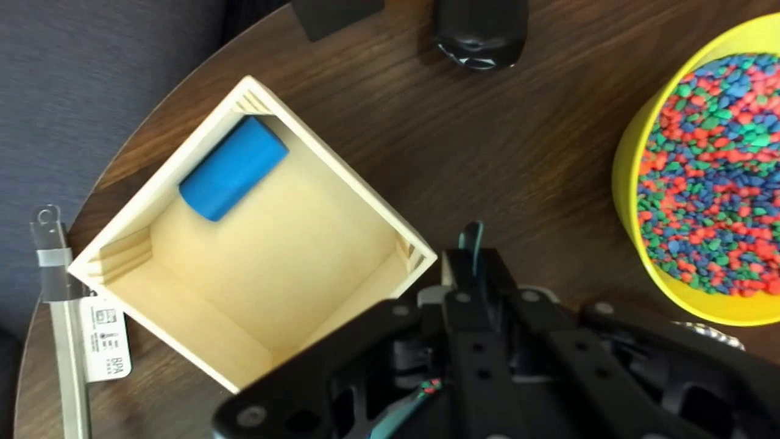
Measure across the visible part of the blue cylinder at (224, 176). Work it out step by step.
True size ≈ 7.0 cm
Edge pixels: (192, 209), (270, 130)
Size in pixels = sqrt((270 - 192)^2 + (209 - 130)^2) = 111 px
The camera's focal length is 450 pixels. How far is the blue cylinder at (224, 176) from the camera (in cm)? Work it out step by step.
Distance = focal length * true size / size in pixels = 450 * 7.0 / 111 = 28.4 cm
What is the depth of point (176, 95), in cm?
27.6
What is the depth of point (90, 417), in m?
0.318
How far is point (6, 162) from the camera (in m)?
0.862
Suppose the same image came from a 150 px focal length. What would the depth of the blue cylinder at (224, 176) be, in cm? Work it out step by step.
Distance = focal length * true size / size in pixels = 150 * 7.0 / 111 = 9.5 cm
